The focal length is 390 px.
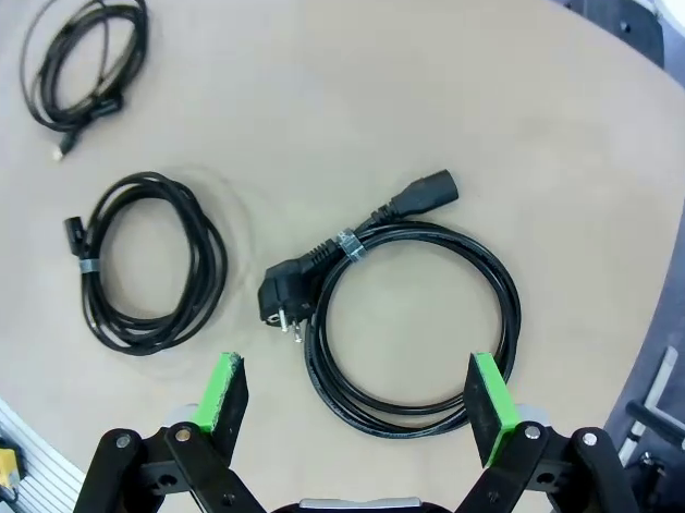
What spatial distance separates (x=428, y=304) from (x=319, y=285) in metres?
0.077

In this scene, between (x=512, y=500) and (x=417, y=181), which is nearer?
(x=512, y=500)

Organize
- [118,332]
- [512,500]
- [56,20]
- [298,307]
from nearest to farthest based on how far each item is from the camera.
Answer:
1. [512,500]
2. [298,307]
3. [118,332]
4. [56,20]

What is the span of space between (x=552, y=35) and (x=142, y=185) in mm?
359

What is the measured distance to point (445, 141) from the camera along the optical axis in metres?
0.272

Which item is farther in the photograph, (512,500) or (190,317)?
(190,317)

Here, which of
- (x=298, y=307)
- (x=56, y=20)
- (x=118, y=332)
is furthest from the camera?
(x=56, y=20)

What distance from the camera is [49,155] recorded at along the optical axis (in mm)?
308

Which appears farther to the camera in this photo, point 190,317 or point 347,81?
point 347,81

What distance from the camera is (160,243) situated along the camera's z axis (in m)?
0.292

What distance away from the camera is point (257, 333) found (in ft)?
0.928

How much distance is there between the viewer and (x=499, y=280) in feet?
0.856

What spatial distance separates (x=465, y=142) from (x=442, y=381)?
17.5 cm

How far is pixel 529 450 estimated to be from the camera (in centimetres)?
8.3

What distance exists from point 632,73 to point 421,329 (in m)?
0.298

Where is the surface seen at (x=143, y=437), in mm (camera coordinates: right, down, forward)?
(-178, 160, 294)

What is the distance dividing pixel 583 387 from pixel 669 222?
0.525 feet

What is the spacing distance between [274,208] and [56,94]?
28.6cm

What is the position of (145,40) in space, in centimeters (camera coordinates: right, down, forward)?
(-18.2, -20.0, 29.4)

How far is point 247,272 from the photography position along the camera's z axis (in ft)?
0.932

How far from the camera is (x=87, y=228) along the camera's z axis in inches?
11.10

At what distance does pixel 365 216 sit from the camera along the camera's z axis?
0.906 ft

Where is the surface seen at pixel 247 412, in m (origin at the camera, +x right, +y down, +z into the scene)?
(-0.074, 0.120, 0.283)
